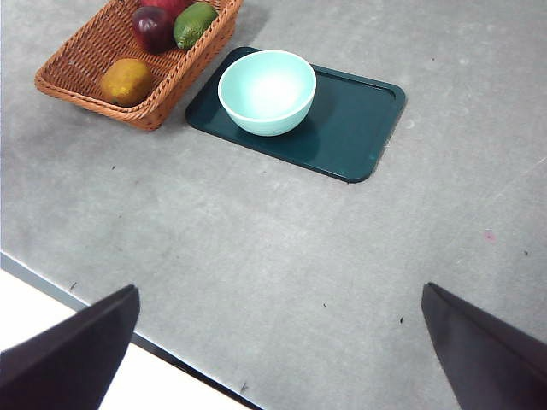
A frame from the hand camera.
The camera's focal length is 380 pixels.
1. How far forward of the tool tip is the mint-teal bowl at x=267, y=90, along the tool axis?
Approximately 432 mm.
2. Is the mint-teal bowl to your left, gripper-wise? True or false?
True.
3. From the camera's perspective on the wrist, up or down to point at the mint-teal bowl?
Up.
